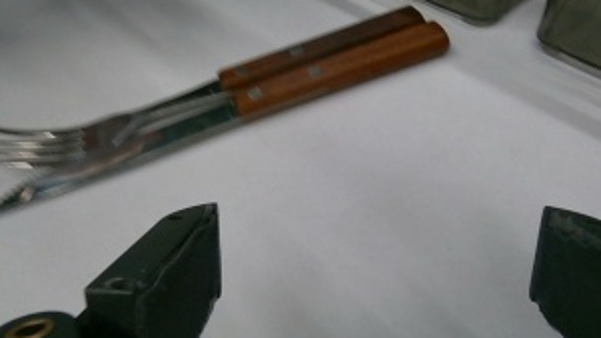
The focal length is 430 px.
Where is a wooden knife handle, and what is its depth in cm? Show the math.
Location: (258, 69)
Opposite edges: (220, 82), (418, 12)
Apparent span = √((418 − 220)² + (82 − 12)²) = 210 px
Actual span ≈ 9.5 cm
Distance = focal length × actual span ÷ apparent span = 430 × 9.5 ÷ 210 = 19.5 cm
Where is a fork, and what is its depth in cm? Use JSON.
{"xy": [22, 149], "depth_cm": 19.4}
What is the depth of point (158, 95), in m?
0.20
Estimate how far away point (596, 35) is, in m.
0.17
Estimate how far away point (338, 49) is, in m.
0.19
